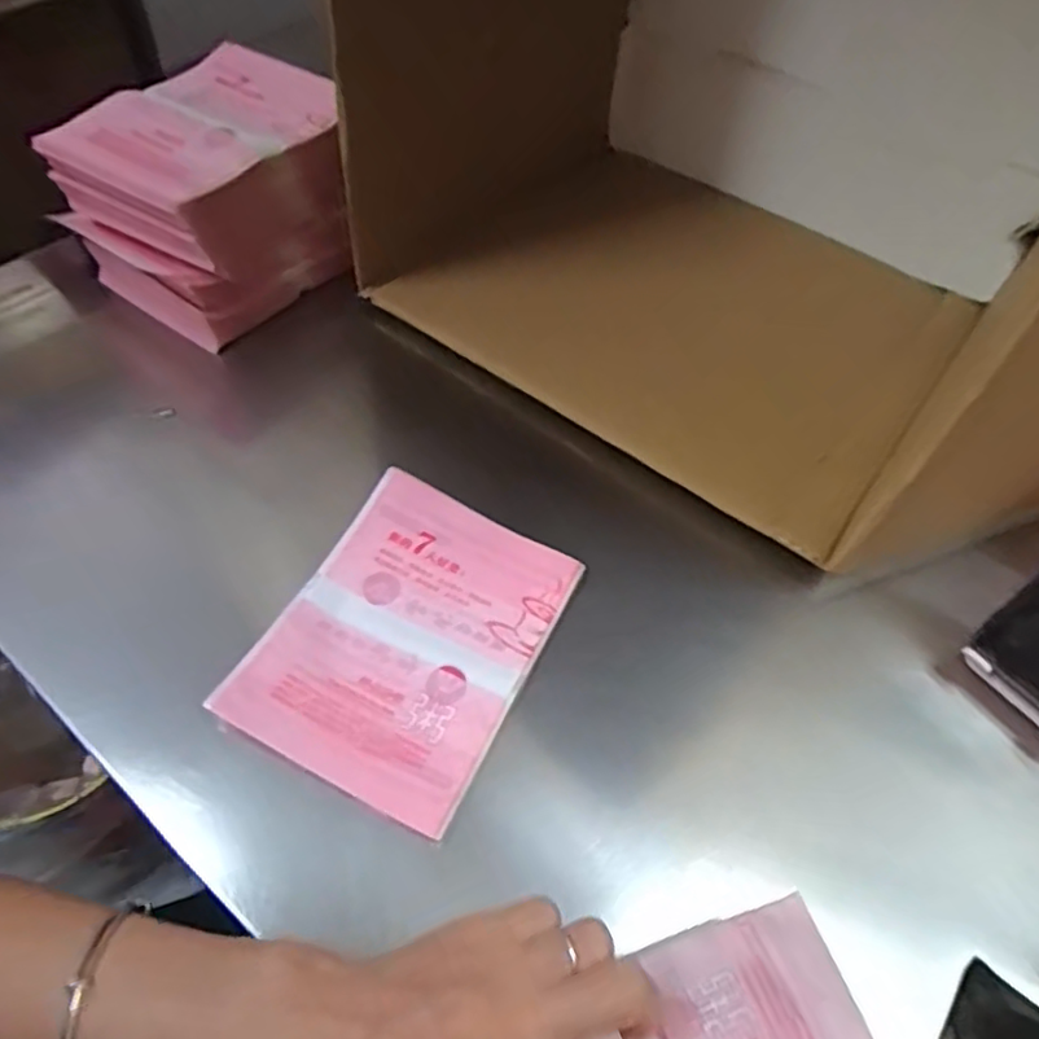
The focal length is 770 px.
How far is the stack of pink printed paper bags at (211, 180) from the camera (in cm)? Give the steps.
Edges: (61, 225), (329, 78)
Physical size: about 21.1 cm
Size in pixels = sqrt((329 - 61)^2 + (225 - 78)^2) = 306 px
Depth = focal length * physical size / size in pixels = 770 * 21.1 / 306 = 53.1 cm
